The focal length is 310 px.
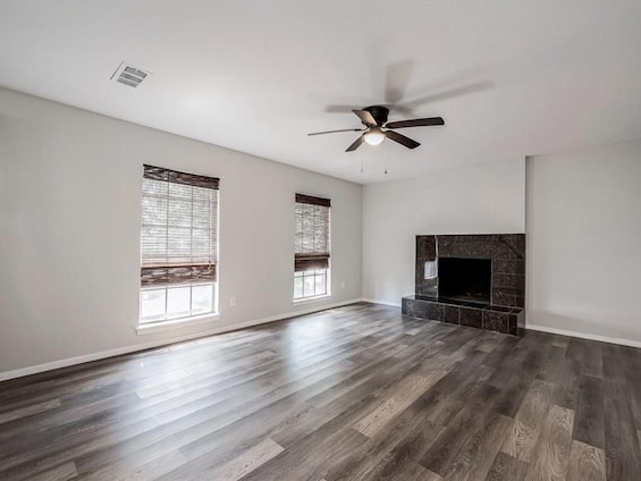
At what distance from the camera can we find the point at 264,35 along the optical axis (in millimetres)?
2079

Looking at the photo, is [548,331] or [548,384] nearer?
[548,384]

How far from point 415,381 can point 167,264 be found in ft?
10.5

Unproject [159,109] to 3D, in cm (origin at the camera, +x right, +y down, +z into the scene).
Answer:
(-169, -138, 326)

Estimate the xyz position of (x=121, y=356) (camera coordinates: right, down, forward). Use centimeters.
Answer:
(-221, 130, 346)

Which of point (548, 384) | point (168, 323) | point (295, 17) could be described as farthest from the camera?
point (168, 323)

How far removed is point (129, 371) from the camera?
10.1ft

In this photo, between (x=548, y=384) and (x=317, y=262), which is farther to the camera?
(x=317, y=262)

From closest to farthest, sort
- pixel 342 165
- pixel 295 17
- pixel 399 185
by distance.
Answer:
pixel 295 17 → pixel 342 165 → pixel 399 185

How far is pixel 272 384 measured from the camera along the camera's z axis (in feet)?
9.17

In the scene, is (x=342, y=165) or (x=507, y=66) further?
(x=342, y=165)

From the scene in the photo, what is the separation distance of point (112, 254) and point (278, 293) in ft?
8.06

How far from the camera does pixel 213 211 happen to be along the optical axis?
4.40 metres

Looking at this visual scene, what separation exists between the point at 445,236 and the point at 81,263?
529 cm

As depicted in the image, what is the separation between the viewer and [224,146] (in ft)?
14.6

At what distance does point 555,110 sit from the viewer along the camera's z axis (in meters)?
3.09

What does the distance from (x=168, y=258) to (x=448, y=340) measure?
3.80 meters

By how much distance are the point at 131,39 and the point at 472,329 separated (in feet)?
16.8

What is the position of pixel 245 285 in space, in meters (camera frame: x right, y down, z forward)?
(-1.14, 0.69, 4.72)

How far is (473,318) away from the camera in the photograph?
4.68 meters

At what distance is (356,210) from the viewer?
6.80m

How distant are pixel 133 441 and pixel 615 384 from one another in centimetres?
404

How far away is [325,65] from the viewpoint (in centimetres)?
239
